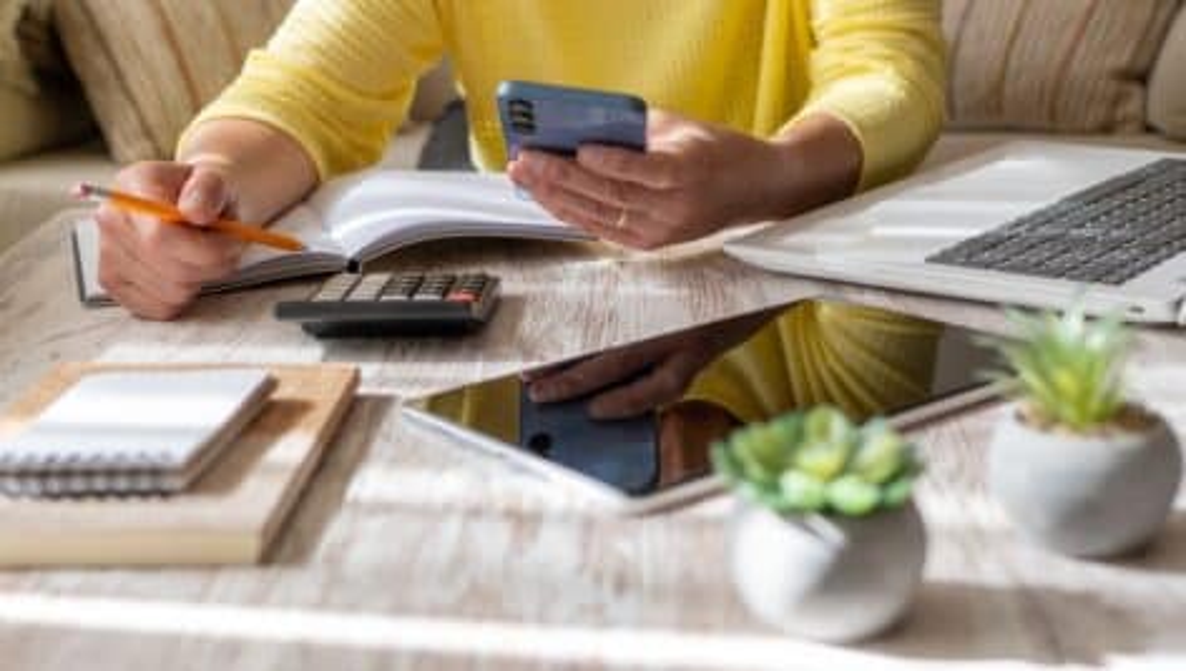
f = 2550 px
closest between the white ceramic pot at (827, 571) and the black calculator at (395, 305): white ceramic pot
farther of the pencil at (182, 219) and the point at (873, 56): point at (873, 56)
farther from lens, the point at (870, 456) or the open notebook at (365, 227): open notebook at (365, 227)
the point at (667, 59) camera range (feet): 6.6
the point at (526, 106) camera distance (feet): 5.0
